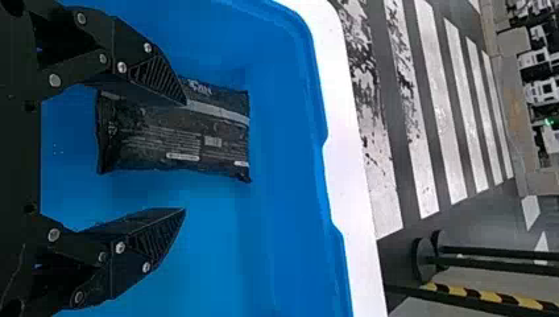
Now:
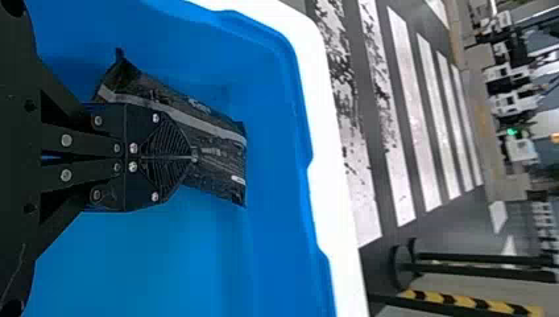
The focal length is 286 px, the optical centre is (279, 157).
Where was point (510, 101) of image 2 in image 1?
[548, 88]
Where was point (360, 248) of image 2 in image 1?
[378, 240]
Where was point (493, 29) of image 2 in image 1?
[530, 12]
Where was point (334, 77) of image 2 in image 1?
[355, 66]
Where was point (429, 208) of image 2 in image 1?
[454, 200]
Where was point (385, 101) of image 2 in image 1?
[409, 89]
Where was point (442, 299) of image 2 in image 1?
[466, 293]
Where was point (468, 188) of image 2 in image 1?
[497, 181]
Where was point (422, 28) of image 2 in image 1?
[450, 13]
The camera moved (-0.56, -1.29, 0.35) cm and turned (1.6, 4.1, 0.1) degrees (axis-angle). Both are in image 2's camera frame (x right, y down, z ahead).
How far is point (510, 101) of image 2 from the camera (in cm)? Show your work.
Same point in image 1: (548, 88)
Lens distortion: small
Corrected for the turn = (548, 88) rotated by (-1.6, -4.1, -0.1) degrees = (510, 100)
Shift in y = 100 - 101 = -1 px, too small to triangulate
Depth by eye: about 735.1 cm
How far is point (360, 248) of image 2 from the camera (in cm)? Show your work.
Same point in image 1: (378, 240)
Lens distortion: small
Corrected for the turn = (378, 240) rotated by (-1.6, -4.1, -0.1) degrees = (356, 247)
Shift in x = 356 - 360 = -4 px, too small to triangulate
Depth by eye: about 186.2 cm
